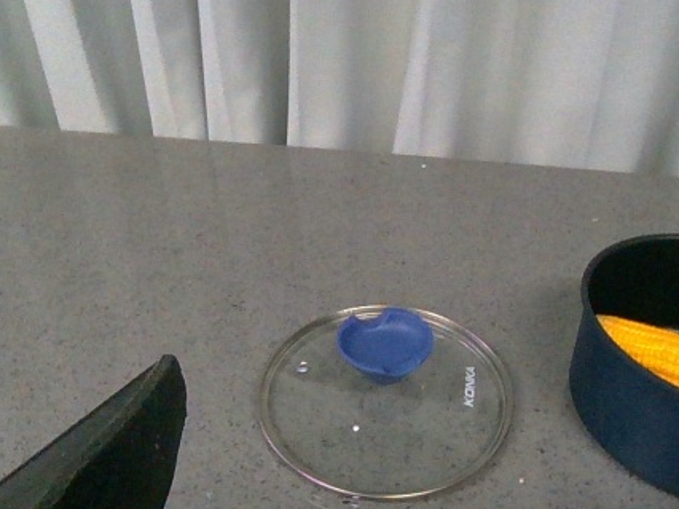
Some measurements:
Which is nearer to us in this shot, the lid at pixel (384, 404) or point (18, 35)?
lid at pixel (384, 404)
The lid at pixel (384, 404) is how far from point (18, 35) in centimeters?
68.0
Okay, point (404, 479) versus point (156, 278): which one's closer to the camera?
point (404, 479)
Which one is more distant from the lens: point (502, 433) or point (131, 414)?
point (502, 433)
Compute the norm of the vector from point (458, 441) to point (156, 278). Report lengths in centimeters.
29.7
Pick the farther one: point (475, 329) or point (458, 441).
point (475, 329)
